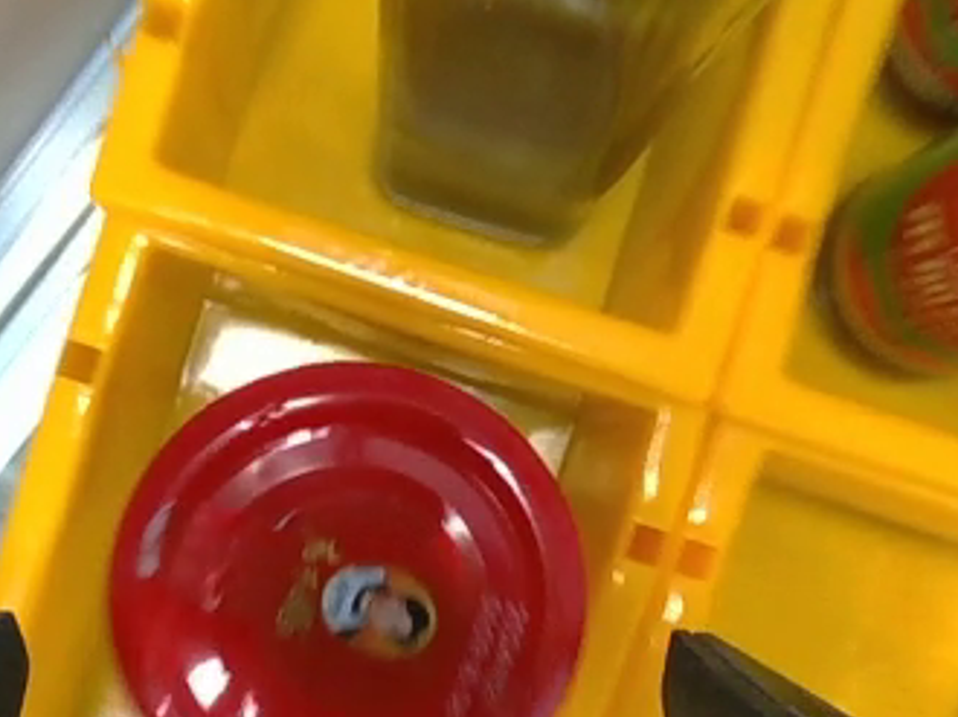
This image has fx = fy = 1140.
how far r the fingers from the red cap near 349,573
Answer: 1.0 centimetres
